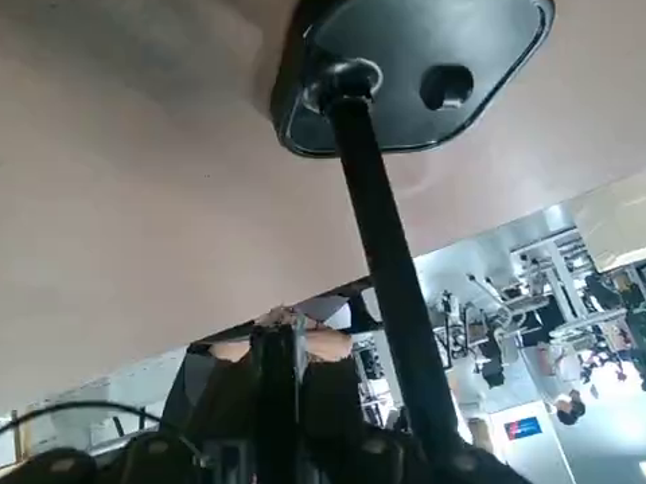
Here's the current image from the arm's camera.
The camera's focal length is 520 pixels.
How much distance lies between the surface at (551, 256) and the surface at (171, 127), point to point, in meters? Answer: 5.015
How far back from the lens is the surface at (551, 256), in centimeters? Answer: 478.3
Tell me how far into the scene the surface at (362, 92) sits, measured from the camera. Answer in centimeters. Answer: 23.9
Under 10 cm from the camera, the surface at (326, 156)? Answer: no
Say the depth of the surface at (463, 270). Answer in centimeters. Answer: 481.8
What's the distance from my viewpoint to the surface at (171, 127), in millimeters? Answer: 265
